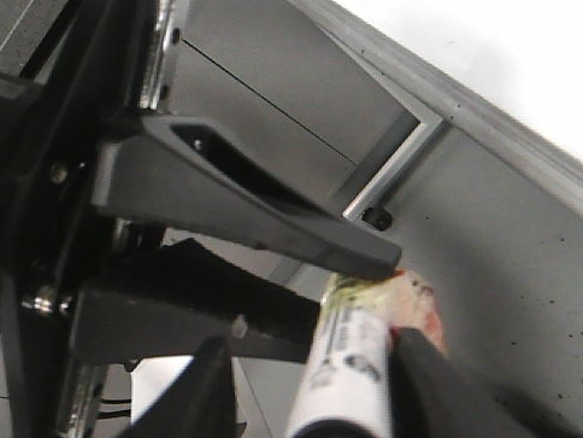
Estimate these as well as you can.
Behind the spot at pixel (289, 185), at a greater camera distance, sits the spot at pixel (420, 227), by 121 centimetres.
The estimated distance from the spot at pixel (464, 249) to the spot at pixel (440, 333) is 120 centimetres.
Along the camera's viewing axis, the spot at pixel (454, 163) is 134 centimetres out.
